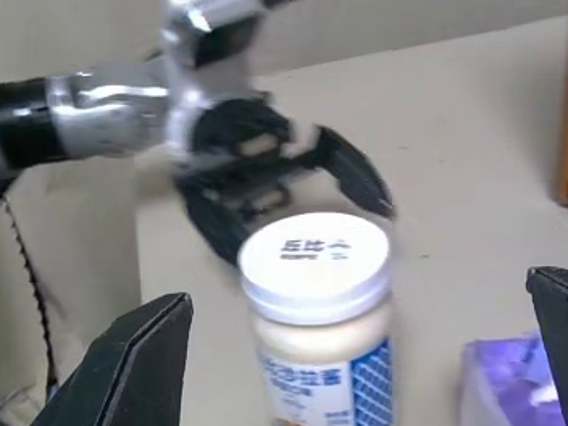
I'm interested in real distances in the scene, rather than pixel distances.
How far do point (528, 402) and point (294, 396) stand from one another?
8.1cm

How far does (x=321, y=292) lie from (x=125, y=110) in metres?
0.22

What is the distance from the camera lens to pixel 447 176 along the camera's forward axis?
1.534 ft

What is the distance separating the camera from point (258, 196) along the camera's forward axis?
1.237ft

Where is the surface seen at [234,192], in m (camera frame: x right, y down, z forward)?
(-0.028, -0.011, 0.367)

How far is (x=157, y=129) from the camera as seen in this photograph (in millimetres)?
388

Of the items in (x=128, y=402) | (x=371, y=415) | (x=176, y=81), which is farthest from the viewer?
(x=176, y=81)

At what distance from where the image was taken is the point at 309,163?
37.7 cm

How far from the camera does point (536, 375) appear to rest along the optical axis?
211mm

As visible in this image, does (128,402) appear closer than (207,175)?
Yes

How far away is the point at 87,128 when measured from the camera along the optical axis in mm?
385

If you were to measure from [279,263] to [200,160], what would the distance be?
149mm

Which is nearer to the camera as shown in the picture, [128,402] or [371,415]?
[128,402]

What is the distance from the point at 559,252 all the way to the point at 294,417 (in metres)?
0.21

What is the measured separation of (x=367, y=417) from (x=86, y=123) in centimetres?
24.8

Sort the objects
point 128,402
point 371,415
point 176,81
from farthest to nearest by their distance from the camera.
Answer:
point 176,81 > point 371,415 > point 128,402

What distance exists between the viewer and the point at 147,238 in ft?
1.48

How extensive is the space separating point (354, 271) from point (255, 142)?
161 mm

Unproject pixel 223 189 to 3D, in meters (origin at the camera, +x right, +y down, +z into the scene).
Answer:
(-0.035, -0.013, 0.368)

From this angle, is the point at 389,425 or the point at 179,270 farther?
the point at 179,270

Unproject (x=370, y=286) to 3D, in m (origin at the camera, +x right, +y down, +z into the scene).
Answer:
(0.029, 0.025, 0.214)

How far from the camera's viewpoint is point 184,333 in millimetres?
103

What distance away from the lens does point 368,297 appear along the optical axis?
0.700 ft
